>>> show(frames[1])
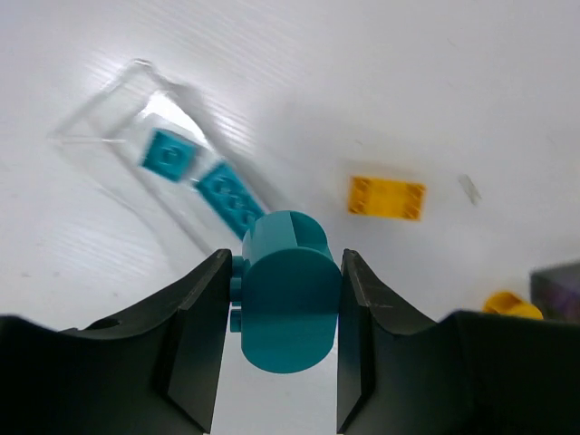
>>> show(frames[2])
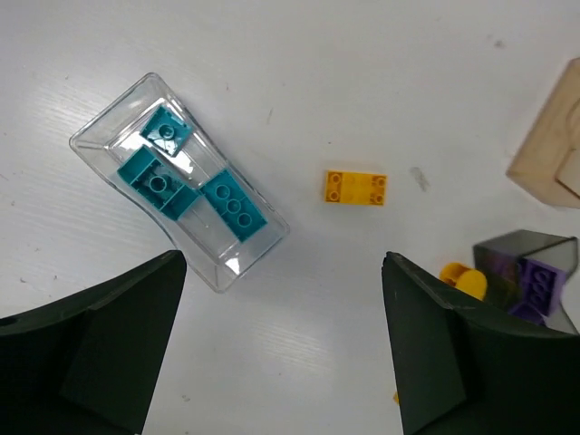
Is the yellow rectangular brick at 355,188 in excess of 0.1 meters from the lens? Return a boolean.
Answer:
true
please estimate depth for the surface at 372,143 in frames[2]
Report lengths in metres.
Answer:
0.364 meters, roughly.
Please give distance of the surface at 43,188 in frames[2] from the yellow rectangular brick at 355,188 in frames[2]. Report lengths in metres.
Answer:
roughly 0.280 meters
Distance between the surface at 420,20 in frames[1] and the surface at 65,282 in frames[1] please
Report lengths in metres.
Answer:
My estimate is 0.367 meters.
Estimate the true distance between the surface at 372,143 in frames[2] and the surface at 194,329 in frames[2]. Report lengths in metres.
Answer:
~0.259 meters
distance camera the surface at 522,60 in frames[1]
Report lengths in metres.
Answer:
Looks like 0.293 meters.
